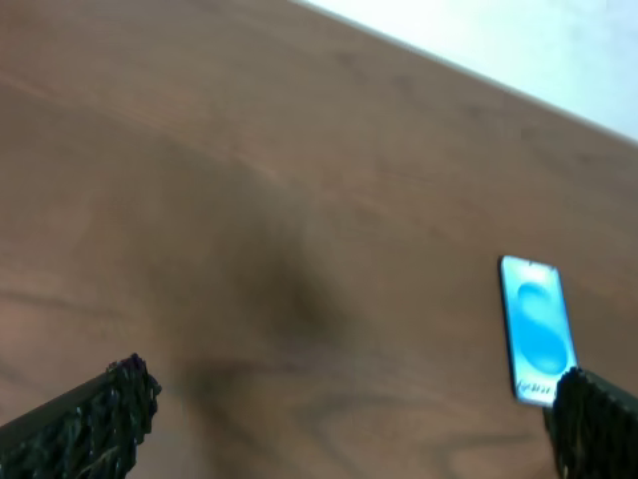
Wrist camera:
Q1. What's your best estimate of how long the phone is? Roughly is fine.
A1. 6 in

